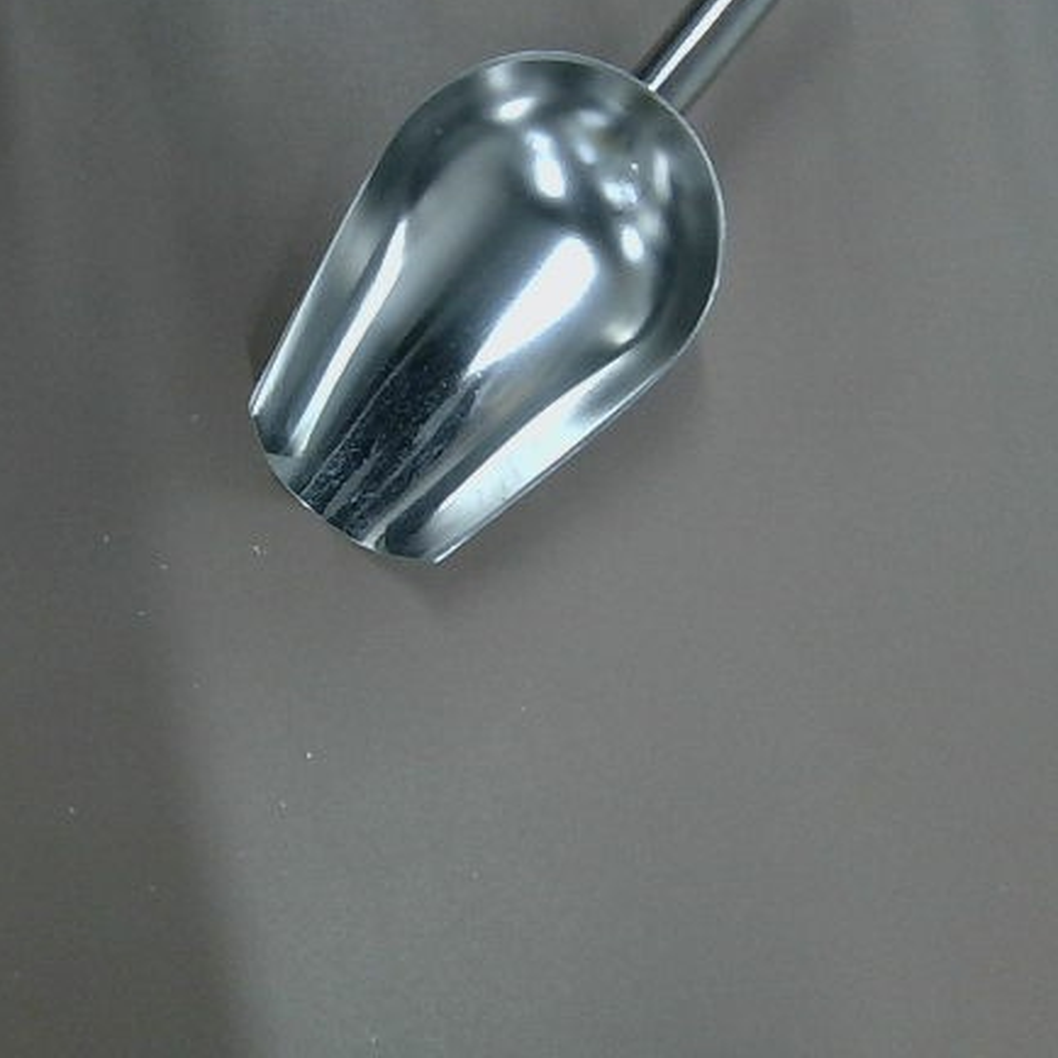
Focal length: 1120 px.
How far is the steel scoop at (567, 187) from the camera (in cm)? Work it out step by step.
Real span: about 9.5 cm
Endpoints: (429, 99), (718, 285)
Apparent span = sqrt((718 - 429)^2 + (285 - 99)^2) = 344 px
Depth = focal length * real span / apparent span = 1120 * 9.5 / 344 = 30.9 cm
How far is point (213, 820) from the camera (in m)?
0.330
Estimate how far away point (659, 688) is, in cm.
34.1
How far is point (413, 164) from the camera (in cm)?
31.2
